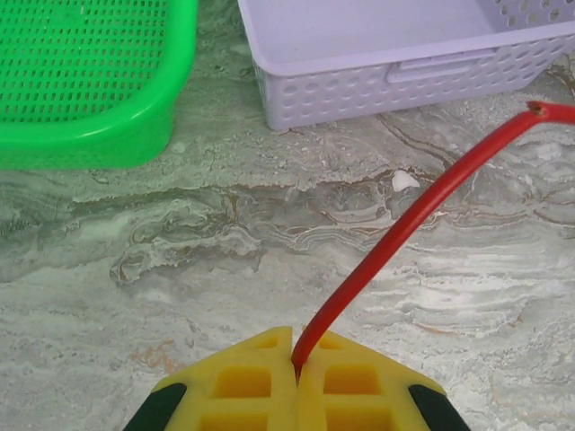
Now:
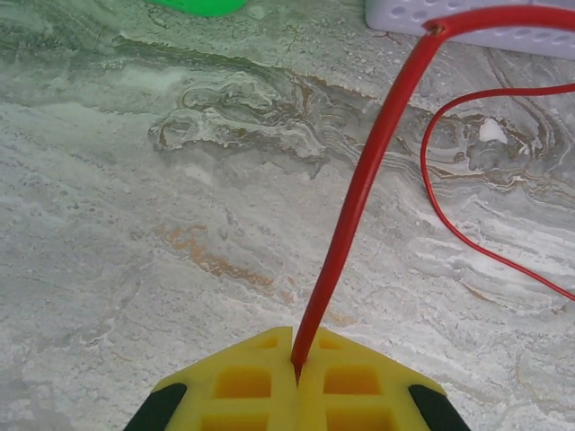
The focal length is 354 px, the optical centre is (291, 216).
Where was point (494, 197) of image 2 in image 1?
[422, 237]
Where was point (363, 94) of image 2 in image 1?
[282, 185]
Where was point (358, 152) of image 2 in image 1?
[291, 235]
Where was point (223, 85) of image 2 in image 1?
[163, 215]
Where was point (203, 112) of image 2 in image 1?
[151, 243]
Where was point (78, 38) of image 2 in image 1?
[41, 214]
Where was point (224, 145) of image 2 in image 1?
[174, 265]
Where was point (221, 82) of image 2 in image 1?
[161, 213]
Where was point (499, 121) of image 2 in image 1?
[407, 170]
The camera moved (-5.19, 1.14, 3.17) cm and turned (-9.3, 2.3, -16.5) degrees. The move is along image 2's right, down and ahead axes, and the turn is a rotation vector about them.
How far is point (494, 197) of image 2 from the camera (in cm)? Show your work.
In image 1: (422, 237)
Lens distortion: small
Corrected for the turn = (422, 237) rotated by (9.3, -2.3, 16.5) degrees = (403, 214)
Shift in x = 403 - 494 = -91 px
Pixels from centre = 403 - 291 = 112 px
Depth = (focal length * move right - pixels from centre * move ahead) / shift = (354 * (-5.19) - 112 * 3.17) / (-91) = (-1837.26 - 355.04) / (-91) = -2192.3 / (-91) = 24.1 cm
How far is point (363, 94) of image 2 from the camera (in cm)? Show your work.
In image 1: (282, 185)
Lens distortion: small
Corrected for the turn = (282, 185) rotated by (9.3, -2.3, 16.5) degrees = (285, 123)
Shift in x = 285 - 363 = -78 px
Pixels from centre = 285 - 291 = -6 px
Depth = (focal length * move right - pixels from centre * move ahead) / shift = (354 * (-5.19) - (-6) * 3.17) / (-78) = (-1837.26 - (-19.02)) / (-78) = -1818.24 / (-78) = 23.3 cm
